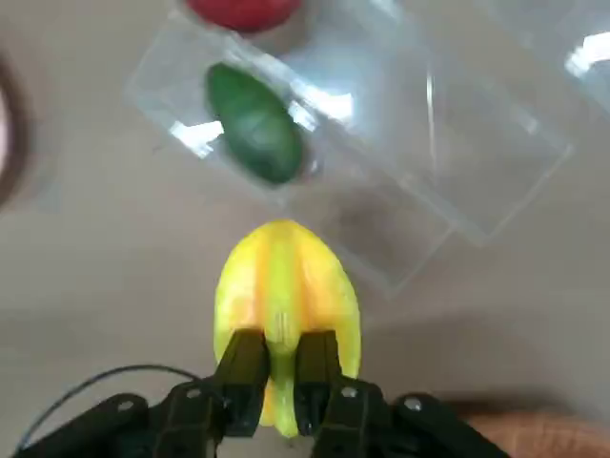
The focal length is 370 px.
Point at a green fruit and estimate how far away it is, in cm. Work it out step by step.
Position in the image: (263, 140)
Endpoints: (225, 64), (284, 183)
Size in the image = sqrt((284 - 225)^2 + (183 - 64)^2) = 133 px
Actual size ≈ 9.2 cm
Depth = focal length * actual size / size in the image = 370 * 9.2 / 133 = 25.6 cm
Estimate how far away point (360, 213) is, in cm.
34.1
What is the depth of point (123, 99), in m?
0.331
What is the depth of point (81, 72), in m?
0.327
